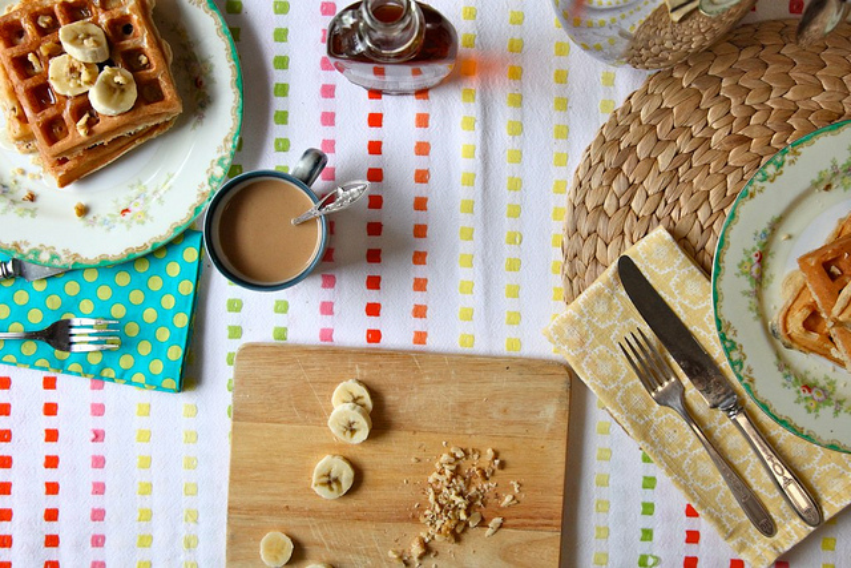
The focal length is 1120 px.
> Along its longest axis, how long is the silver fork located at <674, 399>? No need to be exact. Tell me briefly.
Maybe 18 cm.
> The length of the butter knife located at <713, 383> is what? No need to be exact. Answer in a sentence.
It comes to about 23 cm.
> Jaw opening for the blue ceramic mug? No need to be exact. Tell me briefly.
Probably around 9 cm.
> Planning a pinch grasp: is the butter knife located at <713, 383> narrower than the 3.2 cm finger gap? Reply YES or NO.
YES
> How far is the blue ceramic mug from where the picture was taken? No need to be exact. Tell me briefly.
Somewhere near 80 cm.
